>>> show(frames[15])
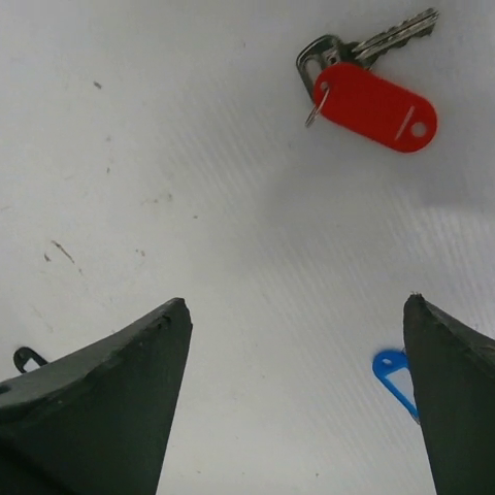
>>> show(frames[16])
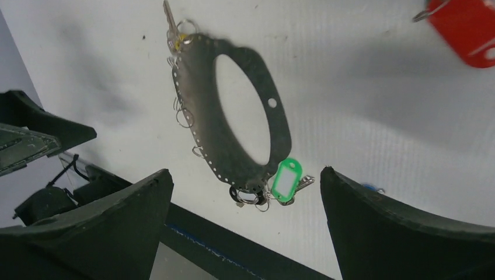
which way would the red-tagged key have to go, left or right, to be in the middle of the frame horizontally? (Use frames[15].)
left
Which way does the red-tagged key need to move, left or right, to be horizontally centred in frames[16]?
left
